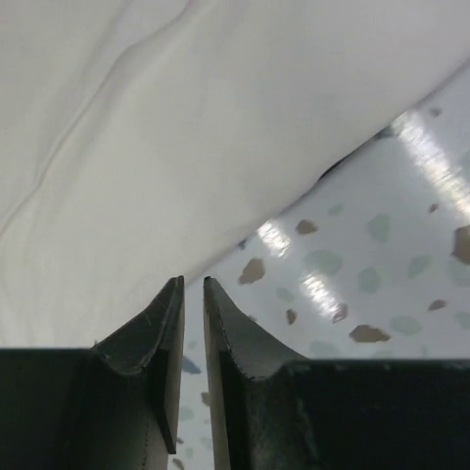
Q: Where does the white cloth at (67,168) sit, left or right, with respect to the gripper? Answer in a sentence.
A: The lateral correction needed for the white cloth is to the left.
